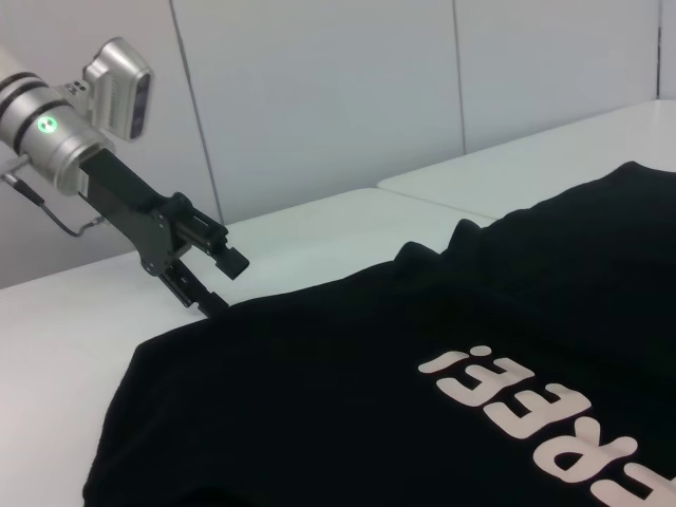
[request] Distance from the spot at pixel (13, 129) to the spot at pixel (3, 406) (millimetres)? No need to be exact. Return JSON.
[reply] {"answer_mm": 202}
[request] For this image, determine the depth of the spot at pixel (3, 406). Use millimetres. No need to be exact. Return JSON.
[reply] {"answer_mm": 453}
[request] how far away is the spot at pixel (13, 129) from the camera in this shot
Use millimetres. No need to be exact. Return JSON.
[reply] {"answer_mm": 481}
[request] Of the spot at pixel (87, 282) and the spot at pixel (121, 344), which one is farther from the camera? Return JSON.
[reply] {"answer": "spot at pixel (87, 282)"}
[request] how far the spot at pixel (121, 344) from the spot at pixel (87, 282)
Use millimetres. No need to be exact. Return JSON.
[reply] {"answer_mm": 181}
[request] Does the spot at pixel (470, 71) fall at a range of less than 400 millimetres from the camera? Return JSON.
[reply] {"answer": false}
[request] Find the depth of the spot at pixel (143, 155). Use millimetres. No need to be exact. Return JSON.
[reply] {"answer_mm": 822}
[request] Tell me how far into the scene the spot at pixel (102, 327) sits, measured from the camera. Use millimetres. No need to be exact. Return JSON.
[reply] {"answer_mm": 558}
